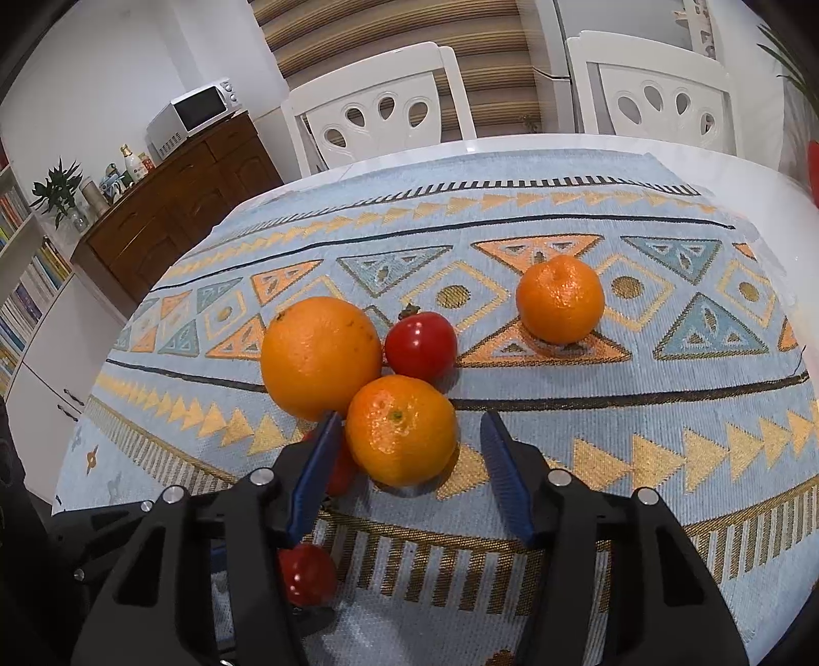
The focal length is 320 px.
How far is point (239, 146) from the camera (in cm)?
128.1
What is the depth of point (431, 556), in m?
0.102
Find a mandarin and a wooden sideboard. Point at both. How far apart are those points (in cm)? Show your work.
Mandarin: at (401, 430), depth ≈ 10.7 cm
Wooden sideboard: at (179, 205), depth ≈ 102.8 cm
Offset in the image plane ≈ 118.5 cm
Depth offset = 102.8 - 10.7 = 92.1 cm
Straight-line distance = √(offset in the image plane² + depth offset²) = √(118.5² + 92.1²) = 150.1 cm
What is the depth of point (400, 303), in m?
0.189
